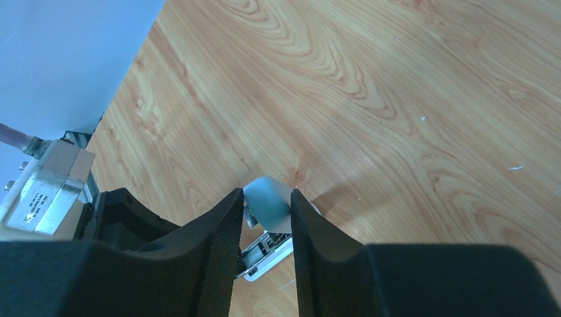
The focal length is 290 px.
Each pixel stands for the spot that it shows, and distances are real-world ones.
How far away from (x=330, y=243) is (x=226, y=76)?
0.916 feet

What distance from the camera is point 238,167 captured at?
30.4cm

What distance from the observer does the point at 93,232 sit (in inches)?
7.20

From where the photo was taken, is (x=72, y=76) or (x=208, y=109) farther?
(x=72, y=76)

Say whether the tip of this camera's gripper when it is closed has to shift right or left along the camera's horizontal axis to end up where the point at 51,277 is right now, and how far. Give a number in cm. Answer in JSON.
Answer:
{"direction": "left", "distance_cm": 1.9}

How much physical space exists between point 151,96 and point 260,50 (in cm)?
19.0

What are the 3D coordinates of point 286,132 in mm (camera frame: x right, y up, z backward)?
(8, 24, -274)

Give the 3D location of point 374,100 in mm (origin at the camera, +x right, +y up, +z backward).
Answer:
(78, 46, -230)

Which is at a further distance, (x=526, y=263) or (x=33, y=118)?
(x=33, y=118)

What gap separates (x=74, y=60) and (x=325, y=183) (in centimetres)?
45.0

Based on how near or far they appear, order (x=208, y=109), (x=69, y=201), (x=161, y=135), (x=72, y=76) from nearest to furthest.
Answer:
(x=69, y=201) → (x=208, y=109) → (x=161, y=135) → (x=72, y=76)

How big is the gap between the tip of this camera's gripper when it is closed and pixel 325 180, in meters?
0.11

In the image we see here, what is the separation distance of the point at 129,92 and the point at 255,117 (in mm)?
248

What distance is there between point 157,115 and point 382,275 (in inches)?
15.84

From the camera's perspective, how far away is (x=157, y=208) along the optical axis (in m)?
0.38

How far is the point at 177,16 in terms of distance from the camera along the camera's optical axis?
0.38 metres

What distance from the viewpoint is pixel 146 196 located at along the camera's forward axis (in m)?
0.39

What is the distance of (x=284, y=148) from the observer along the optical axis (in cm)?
27.4

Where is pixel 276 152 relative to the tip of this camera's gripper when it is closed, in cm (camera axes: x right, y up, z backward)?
(0.5, 2.4, -13.0)

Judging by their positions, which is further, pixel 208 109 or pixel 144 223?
pixel 208 109

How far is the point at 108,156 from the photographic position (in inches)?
17.75

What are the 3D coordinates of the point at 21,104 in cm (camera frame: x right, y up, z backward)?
(-41.1, 8.5, -45.1)

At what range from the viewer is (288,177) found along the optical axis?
0.27m

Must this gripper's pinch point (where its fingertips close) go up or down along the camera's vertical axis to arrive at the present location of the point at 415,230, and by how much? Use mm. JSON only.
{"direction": "down", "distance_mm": 34}

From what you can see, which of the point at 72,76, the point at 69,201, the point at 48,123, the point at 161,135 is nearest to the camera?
the point at 69,201

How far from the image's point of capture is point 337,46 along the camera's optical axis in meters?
0.25

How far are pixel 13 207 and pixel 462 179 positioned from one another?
10.53 inches
